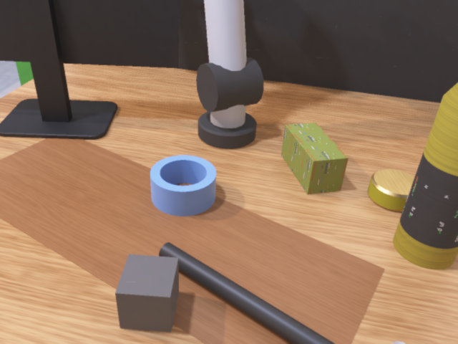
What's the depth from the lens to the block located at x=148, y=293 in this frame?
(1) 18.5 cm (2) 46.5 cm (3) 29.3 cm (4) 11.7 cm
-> (2) 46.5 cm
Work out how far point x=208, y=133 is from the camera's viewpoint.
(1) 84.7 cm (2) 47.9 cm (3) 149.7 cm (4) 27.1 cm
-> (1) 84.7 cm
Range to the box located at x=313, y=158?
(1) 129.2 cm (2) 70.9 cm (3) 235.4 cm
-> (2) 70.9 cm
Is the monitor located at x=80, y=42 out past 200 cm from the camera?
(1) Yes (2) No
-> (2) No
